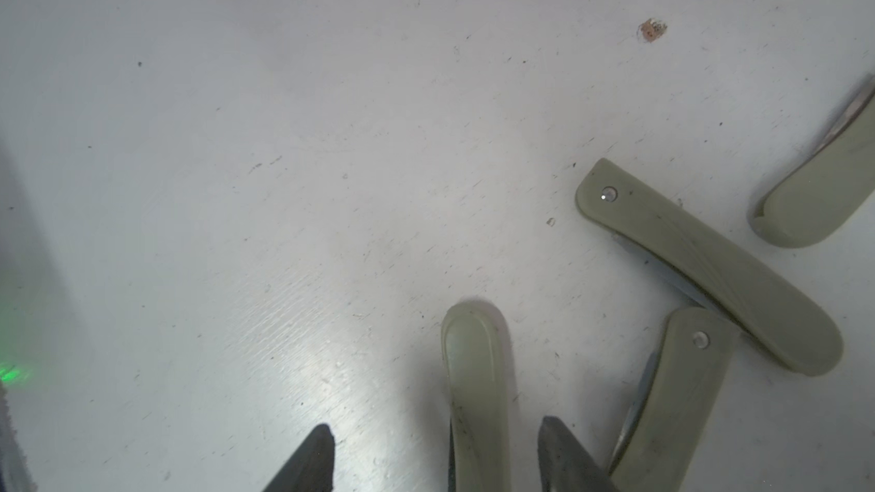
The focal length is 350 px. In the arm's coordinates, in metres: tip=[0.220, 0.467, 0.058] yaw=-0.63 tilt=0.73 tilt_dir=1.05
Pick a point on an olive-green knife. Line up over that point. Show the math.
Olive-green knife: pixel (476, 404)
Where the gripper would land: (423, 411)
Gap right in the picture: about 0.020 m
Gap up in the picture: about 0.003 m
Picture right, in the arm's axes = (cos(yaw), sin(yaw)) = (cos(-0.63), sin(-0.63)) = (0.808, -0.589)
Picture up, in the arm's axes = (-sin(yaw), cos(yaw)) = (0.589, 0.808)
Move = gap right * picture right + gap up * picture up = 0.020 * (0.808, -0.589) + 0.003 * (0.589, 0.808) = (0.018, -0.009) m
New position = tip + move = (0.220, 0.467) + (0.018, -0.009) = (0.238, 0.458) m
Distance to move = sqrt(0.018^2 + (-0.009)^2) = 0.02012 m
Lined up before moving (within 0.02 m)? 0.02012 >= 0.02, so no
